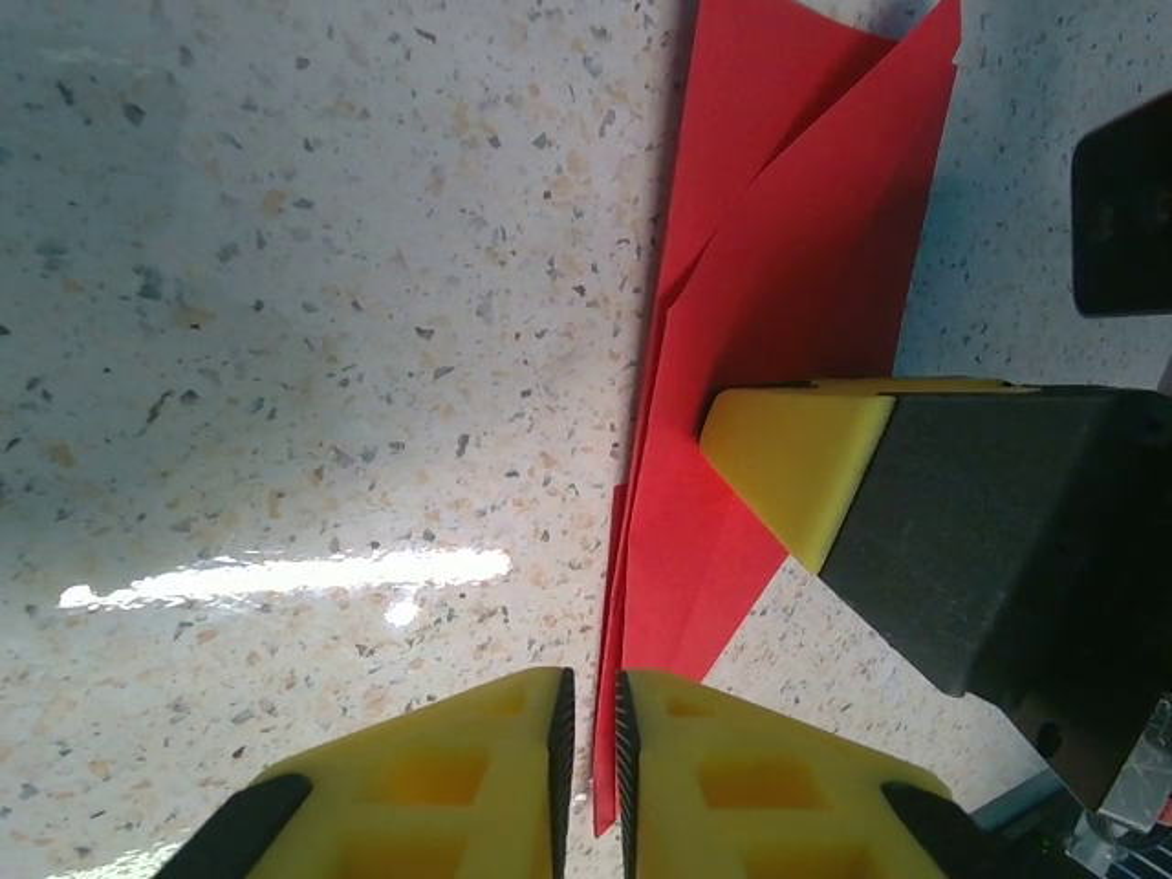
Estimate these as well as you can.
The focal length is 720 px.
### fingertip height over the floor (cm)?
5.1 cm

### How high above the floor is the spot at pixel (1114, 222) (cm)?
4.3 cm

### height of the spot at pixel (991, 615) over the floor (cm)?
6.6 cm

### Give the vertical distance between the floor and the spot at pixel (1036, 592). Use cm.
6.9 cm

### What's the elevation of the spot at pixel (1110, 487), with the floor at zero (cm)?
7.1 cm

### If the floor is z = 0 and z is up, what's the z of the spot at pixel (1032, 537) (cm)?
6.7 cm

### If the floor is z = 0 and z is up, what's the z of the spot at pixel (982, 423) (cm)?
5.6 cm

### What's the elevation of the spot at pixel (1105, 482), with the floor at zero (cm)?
7.0 cm

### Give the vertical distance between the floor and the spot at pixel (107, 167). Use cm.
0.0 cm

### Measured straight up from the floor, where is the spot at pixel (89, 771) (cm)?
0.0 cm

